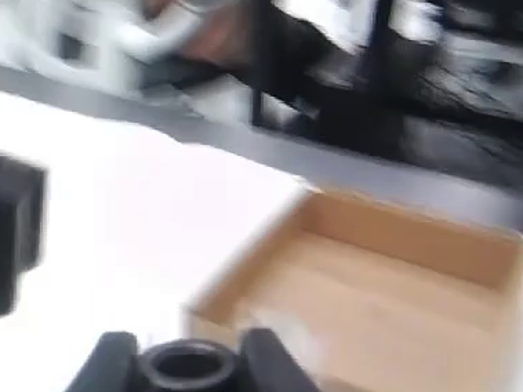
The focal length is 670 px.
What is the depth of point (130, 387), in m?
0.10
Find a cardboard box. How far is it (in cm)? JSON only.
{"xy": [392, 301], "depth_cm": 41.8}
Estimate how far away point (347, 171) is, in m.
0.56
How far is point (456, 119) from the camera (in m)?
2.04
